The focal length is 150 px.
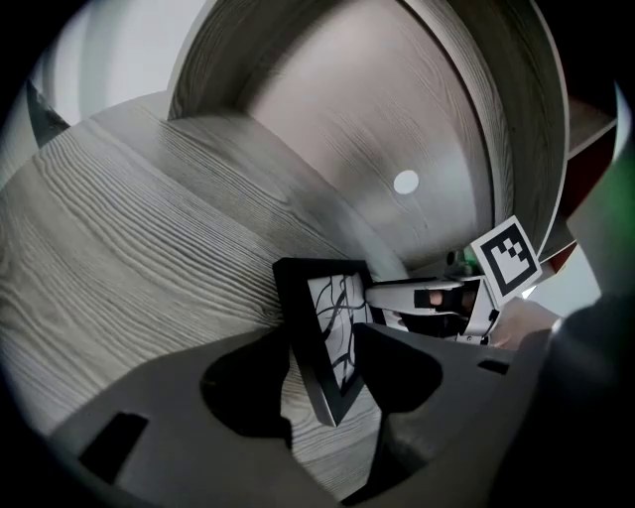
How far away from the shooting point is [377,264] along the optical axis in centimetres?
27.5

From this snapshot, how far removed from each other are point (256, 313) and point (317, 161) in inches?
9.78

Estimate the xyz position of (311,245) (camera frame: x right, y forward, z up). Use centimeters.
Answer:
(-0.8, 16.3, 0.9)

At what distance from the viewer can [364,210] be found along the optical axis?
30.2 cm

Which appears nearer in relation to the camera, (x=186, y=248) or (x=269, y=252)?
(x=186, y=248)

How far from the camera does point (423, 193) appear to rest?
250 millimetres

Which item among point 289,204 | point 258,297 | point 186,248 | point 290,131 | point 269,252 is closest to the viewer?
point 186,248

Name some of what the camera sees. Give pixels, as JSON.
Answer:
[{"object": "wooden back panel", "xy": [367, 110]}]

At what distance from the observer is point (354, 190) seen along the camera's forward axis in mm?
269

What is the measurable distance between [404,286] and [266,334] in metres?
0.14

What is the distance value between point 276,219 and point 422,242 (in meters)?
0.38

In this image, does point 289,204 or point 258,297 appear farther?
point 289,204

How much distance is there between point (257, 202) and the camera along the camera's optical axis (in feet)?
0.43

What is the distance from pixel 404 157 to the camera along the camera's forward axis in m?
0.20

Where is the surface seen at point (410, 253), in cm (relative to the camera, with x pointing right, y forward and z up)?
(26.1, 38.7, 0.2)

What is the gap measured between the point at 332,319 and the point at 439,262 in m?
0.47

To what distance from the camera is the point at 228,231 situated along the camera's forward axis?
0.338 ft

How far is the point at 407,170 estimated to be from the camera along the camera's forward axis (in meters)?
0.22
